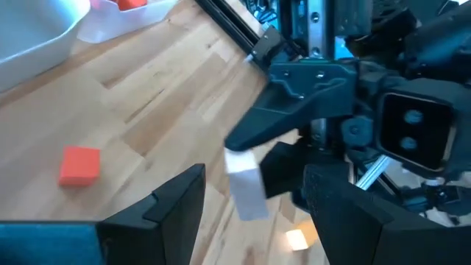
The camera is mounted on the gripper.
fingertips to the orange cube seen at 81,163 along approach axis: 10.7 centimeters
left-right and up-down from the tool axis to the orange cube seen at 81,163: left by 16.0 centimeters / down by 4.8 centimeters
